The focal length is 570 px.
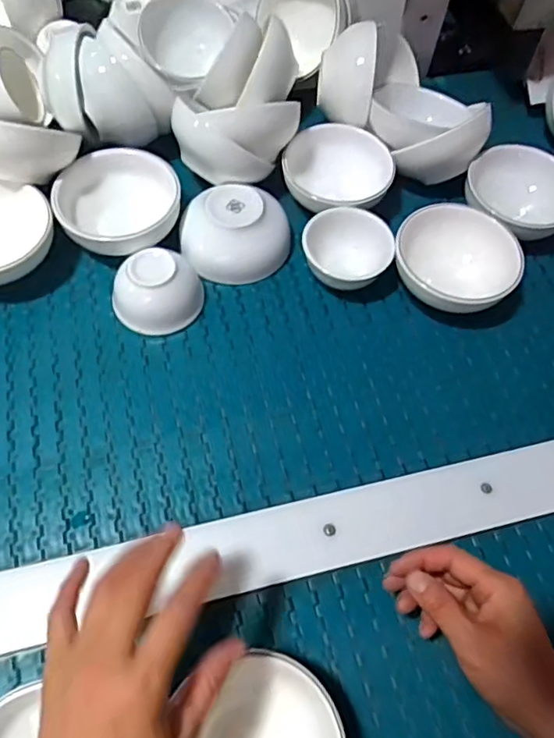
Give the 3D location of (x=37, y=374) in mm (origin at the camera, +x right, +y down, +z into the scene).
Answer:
(-213, 5, 507)

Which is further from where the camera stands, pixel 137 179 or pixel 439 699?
pixel 137 179

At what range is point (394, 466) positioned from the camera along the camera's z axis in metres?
0.482

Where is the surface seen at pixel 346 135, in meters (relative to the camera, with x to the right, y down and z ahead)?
(0.073, -0.244, 0.596)

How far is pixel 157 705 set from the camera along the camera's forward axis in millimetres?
267

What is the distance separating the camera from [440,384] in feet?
1.701

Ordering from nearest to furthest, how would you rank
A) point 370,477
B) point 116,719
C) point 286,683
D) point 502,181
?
point 116,719
point 286,683
point 370,477
point 502,181

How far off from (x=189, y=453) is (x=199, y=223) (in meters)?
0.222

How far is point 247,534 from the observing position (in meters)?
0.445

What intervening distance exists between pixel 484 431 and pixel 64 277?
42.0 cm

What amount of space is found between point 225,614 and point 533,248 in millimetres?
468

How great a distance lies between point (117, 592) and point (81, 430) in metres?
0.214

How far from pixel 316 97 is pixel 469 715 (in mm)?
600

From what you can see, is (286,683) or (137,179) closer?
(286,683)

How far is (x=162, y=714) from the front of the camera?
27.1cm

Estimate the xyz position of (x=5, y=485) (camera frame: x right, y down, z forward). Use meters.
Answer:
(-0.218, 0.094, 0.458)

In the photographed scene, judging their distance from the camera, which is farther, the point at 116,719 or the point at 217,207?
the point at 217,207

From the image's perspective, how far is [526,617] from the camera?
0.331 metres

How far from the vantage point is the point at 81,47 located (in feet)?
1.843

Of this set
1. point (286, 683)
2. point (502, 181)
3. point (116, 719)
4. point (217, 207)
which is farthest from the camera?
point (502, 181)

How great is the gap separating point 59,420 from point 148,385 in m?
0.080

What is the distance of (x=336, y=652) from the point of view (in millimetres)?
411

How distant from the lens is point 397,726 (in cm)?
39.3
